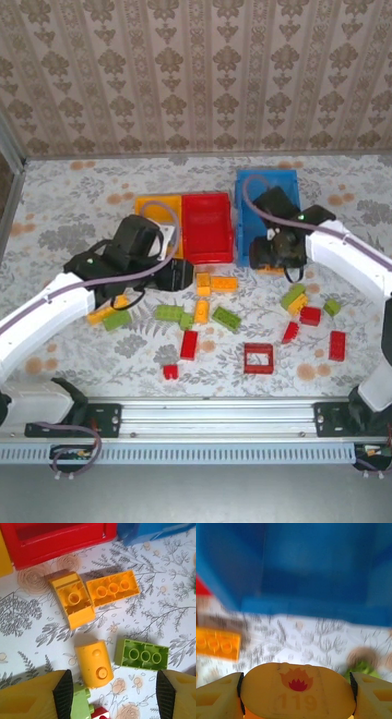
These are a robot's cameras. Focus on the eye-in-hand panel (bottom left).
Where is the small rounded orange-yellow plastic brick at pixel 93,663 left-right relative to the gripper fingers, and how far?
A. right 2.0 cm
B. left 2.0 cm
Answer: B
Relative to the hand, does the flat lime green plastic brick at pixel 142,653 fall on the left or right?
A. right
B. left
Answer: A
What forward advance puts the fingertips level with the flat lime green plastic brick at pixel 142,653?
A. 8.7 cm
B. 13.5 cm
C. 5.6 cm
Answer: B
